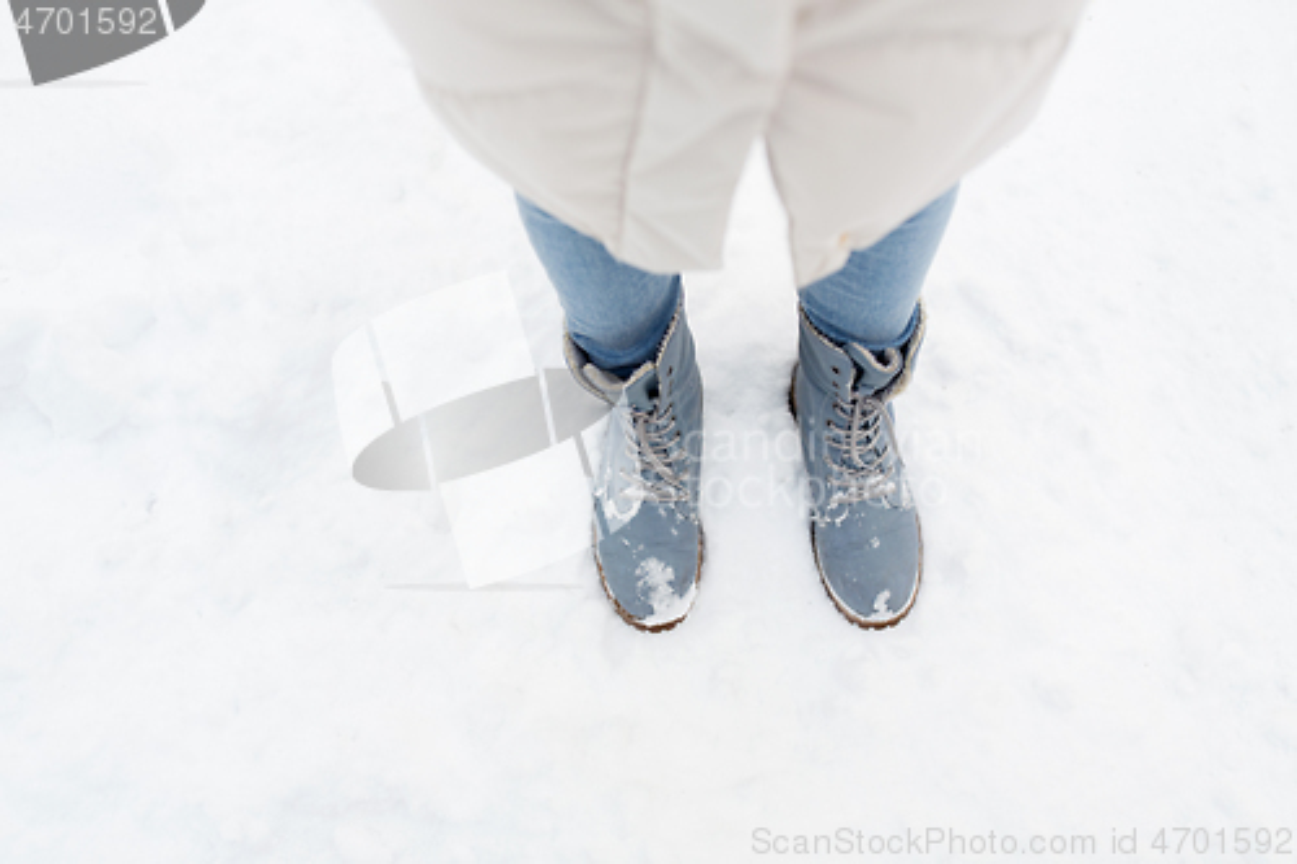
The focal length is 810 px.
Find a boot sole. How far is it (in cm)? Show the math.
Location: (821, 569)
Endpoints: (795, 364), (888, 629)
Apparent size = sqrt((888 - 795)^2 + (629 - 364)^2) = 281 px
True size: about 26.1 cm
Depth = focal length * true size / apparent size = 810 * 26.1 / 281 = 75.2 cm
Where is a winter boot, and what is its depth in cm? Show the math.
Location: (649, 481)
Endpoints: (652, 631), (678, 310)
Apparent size = sqrt((678 - 652)^2 + (631 - 310)^2) = 322 px
True size: about 30.1 cm
Depth = focal length * true size / apparent size = 810 * 30.1 / 322 = 75.7 cm
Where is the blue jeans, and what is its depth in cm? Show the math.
Location: (649, 299)
Endpoints: (561, 294), (919, 284)
Apparent size = sqrt((919 - 561)^2 + (294 - 284)^2) = 358 px
True size: about 25.6 cm
Depth = focal length * true size / apparent size = 810 * 25.6 / 358 = 57.9 cm
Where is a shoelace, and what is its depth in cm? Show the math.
Location: (862, 450)
Endpoints: (862, 499), (865, 398)
Apparent size = sqrt((865 - 862)^2 + (499 - 398)^2) = 101 px
True size: about 9.3 cm
Depth = focal length * true size / apparent size = 810 * 9.3 / 101 = 74.6 cm
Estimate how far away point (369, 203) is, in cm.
100.1
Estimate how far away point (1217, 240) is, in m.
0.944
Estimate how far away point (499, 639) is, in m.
0.775
